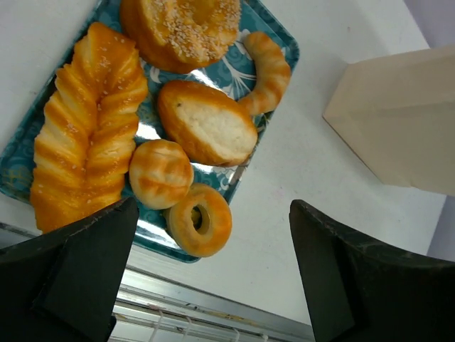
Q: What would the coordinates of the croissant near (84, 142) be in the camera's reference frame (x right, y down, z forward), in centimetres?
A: (-14.3, -3.2, 28.8)
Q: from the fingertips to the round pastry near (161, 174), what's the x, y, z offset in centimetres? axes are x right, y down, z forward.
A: (-6.1, -1.5, 15.7)
